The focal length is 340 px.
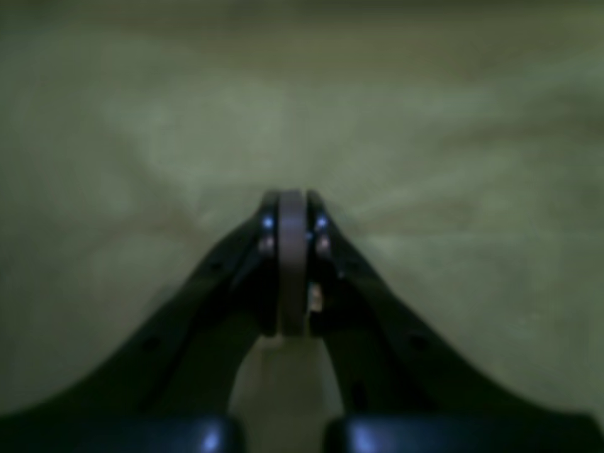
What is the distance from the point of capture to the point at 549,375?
130 millimetres

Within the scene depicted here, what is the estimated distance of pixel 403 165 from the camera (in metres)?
0.134

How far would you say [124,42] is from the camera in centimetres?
13.9

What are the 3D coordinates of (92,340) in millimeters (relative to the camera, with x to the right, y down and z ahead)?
(-91, 49, 143)

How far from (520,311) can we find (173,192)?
0.143 meters

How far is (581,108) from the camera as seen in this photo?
5.01 inches

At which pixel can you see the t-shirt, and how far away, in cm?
[445,126], 13.3 cm

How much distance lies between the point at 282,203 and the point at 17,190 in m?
0.125

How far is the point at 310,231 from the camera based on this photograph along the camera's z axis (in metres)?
0.101

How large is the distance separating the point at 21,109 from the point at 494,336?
0.709 ft

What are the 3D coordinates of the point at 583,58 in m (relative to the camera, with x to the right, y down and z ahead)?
(0.102, -0.061, 0.127)

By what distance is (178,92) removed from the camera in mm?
140

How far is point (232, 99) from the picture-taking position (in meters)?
0.139

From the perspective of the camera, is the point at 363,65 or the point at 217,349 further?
the point at 363,65

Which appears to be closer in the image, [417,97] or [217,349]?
[217,349]

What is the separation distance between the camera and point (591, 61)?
0.415ft

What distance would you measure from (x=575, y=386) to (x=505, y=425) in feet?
0.410
